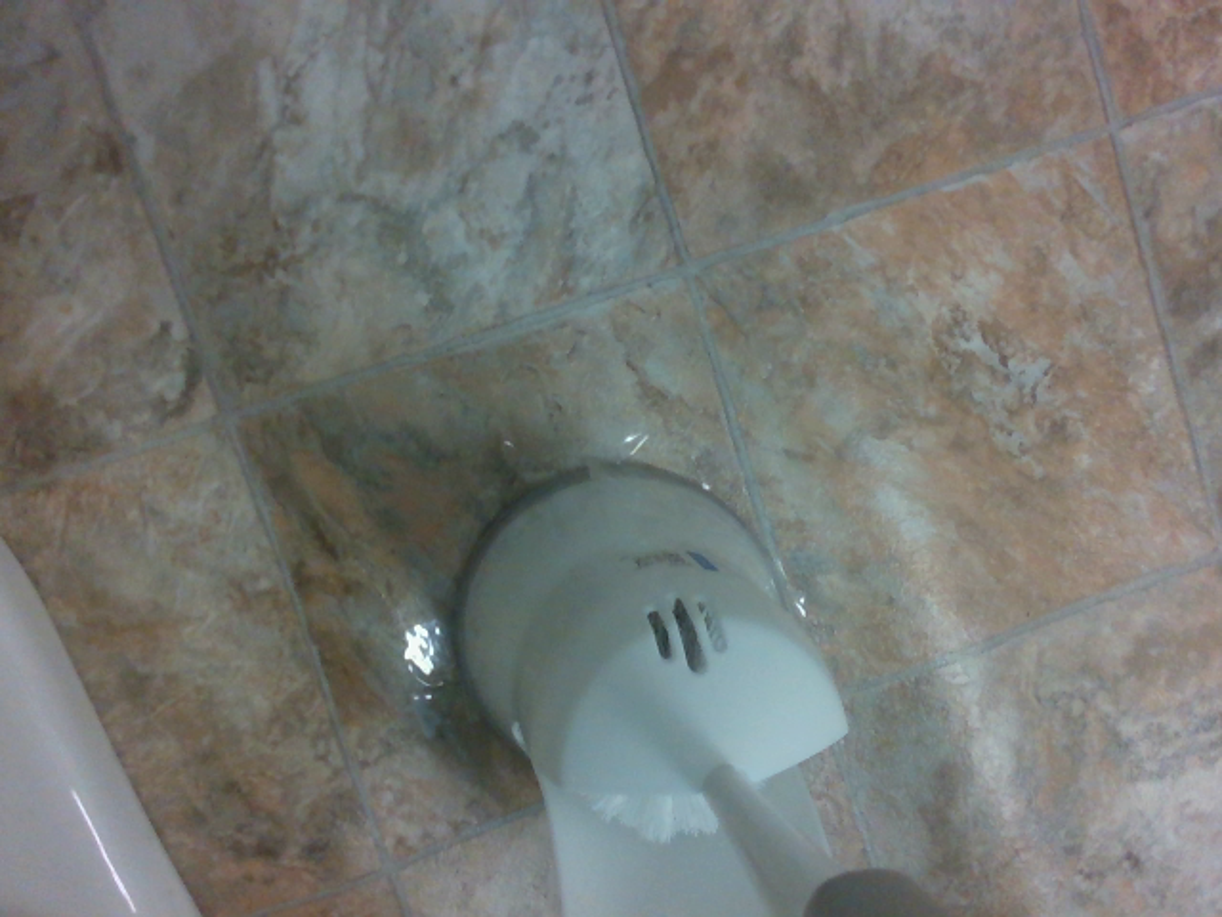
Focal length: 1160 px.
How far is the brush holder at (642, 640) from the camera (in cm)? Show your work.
Real span ≈ 9.1 cm
Opposite edges: (532, 764), (813, 648)
Apparent span = √((813 - 532)² + (764 - 648)²) = 304 px
Distance from the camera = focal length · real span / apparent span = 1160 · 9.1 / 304 = 34.7 cm
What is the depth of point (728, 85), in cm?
48.4
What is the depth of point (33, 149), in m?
0.45
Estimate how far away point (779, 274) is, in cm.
49.6
